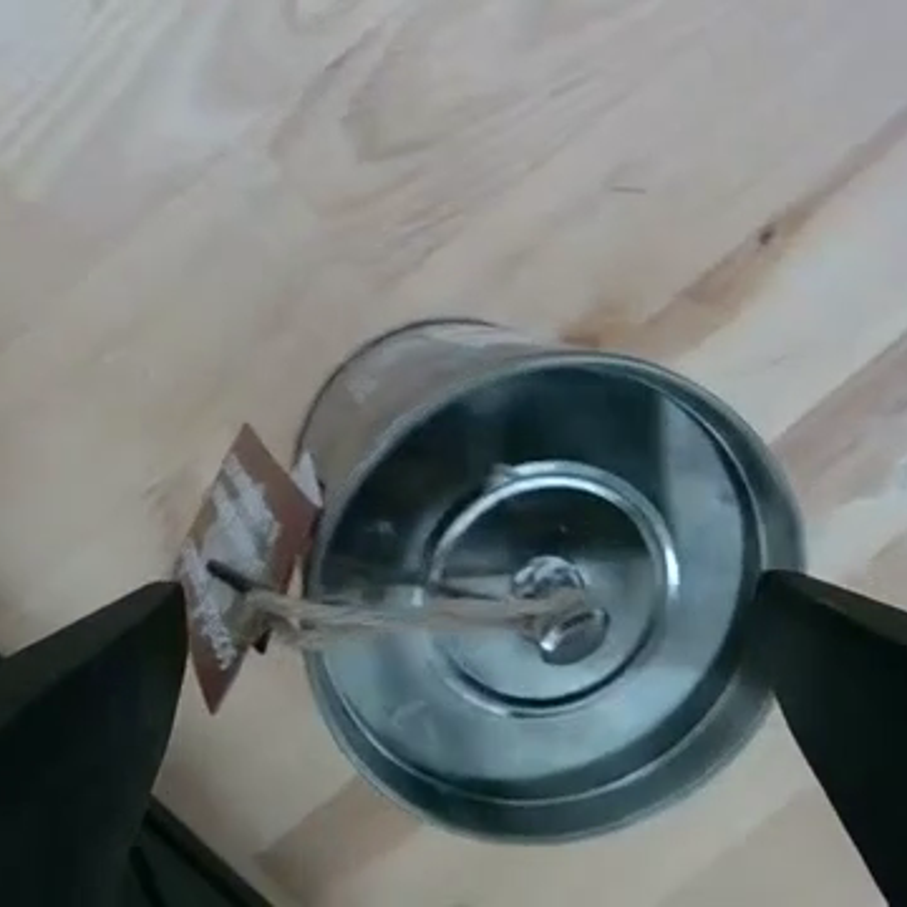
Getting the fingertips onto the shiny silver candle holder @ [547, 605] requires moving 0.013 metres right, 0.004 metres down and 0.006 metres forward.
